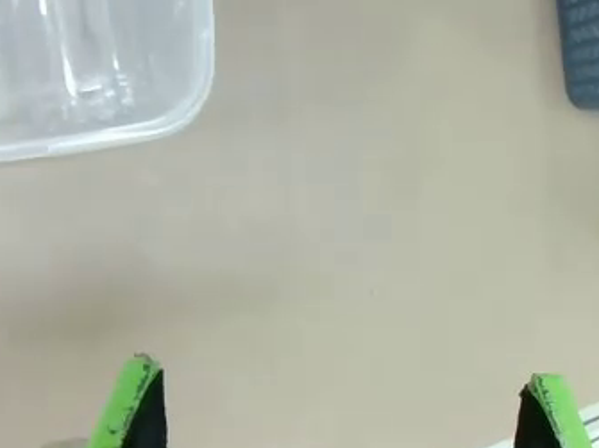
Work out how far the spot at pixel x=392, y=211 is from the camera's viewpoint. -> The camera sees the spot at pixel x=392, y=211 at a depth of 452 mm.
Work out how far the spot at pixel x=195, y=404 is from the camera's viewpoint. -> The camera sees the spot at pixel x=195, y=404 at a depth of 423 mm.
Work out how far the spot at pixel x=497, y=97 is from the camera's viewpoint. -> The camera sees the spot at pixel x=497, y=97 at a depth of 470 mm.
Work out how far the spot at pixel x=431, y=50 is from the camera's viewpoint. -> The camera sees the spot at pixel x=431, y=50 at a depth of 455 mm.
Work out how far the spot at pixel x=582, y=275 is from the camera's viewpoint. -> The camera sees the spot at pixel x=582, y=275 at a depth of 494 mm.
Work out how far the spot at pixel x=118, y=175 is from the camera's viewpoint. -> The camera sees the spot at pixel x=118, y=175 at a depth of 407 mm.
